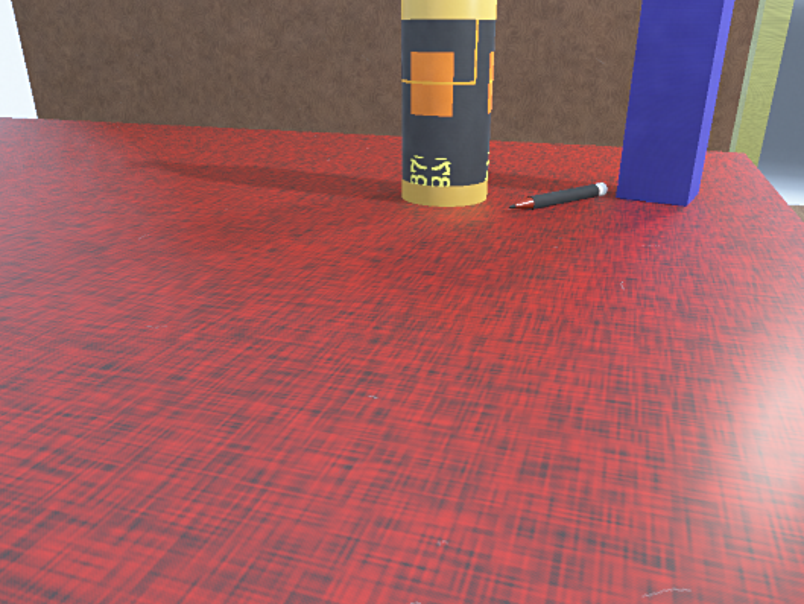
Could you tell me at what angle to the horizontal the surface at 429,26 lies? 90 deg.
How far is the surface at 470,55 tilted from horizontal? 90 deg.
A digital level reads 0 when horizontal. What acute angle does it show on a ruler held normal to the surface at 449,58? 0 deg.
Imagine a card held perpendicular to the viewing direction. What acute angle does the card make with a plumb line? 22 deg.
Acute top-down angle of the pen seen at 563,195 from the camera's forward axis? 54 deg.
